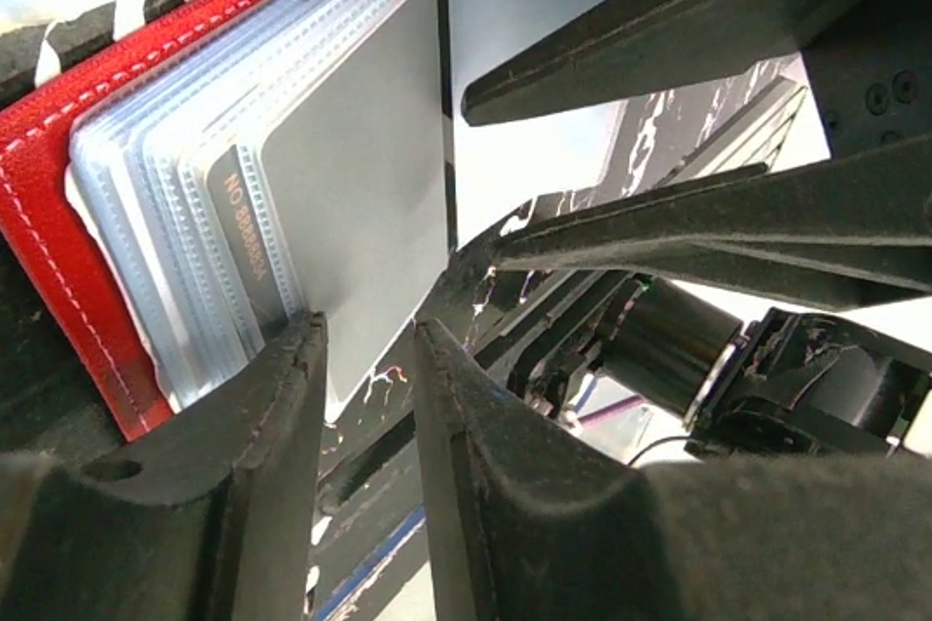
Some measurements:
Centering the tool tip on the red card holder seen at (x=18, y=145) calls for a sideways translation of 4.4 centimetres to the left.
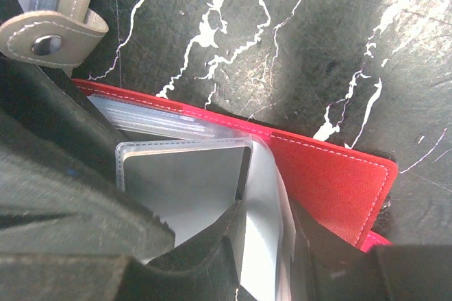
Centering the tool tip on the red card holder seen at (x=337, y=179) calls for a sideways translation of 4.1 centimetres to the right.
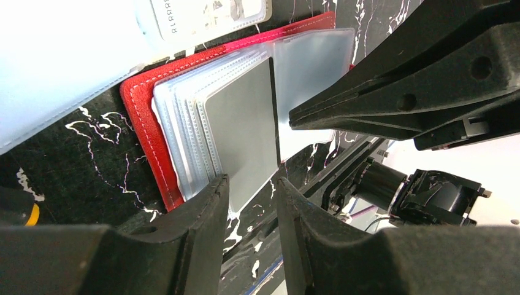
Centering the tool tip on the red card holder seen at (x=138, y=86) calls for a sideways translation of 4.6 centimetres to the left.
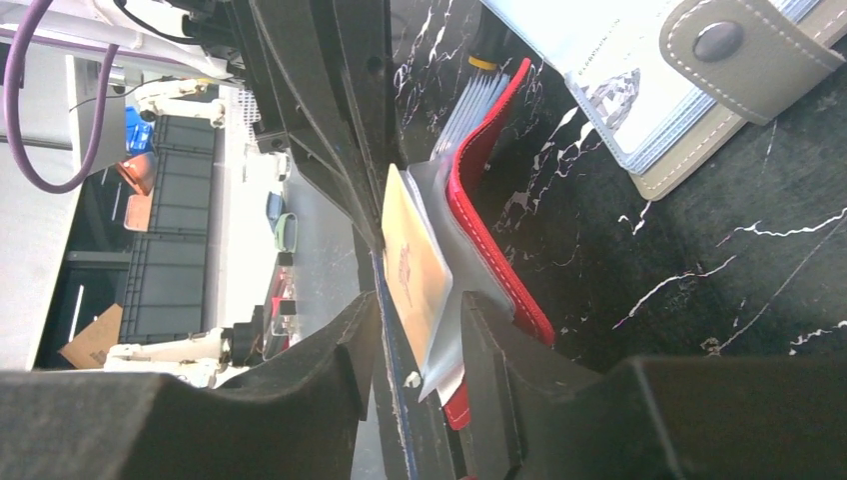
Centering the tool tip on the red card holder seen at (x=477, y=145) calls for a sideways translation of 3.1 centimetres to the right.
